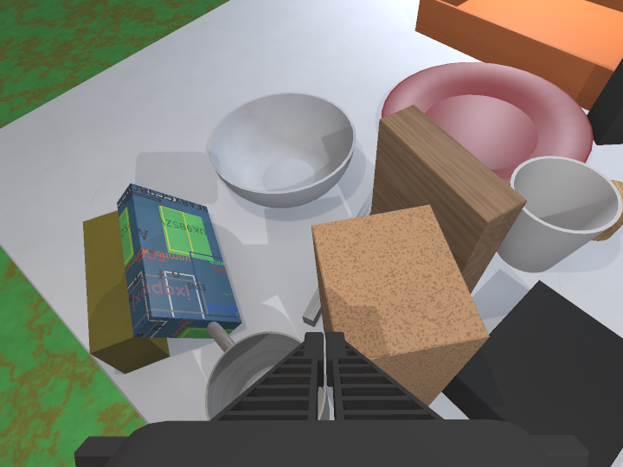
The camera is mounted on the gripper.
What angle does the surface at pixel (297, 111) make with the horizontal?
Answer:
71 deg
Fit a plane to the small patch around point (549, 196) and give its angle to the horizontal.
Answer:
81 deg
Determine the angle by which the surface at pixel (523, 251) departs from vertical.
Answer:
9 deg
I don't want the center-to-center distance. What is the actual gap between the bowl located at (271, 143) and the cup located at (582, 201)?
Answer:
15 centimetres
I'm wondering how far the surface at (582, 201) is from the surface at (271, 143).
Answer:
33 centimetres
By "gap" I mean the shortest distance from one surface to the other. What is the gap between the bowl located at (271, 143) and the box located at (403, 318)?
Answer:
11 centimetres
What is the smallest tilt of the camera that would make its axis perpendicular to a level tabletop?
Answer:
35 deg
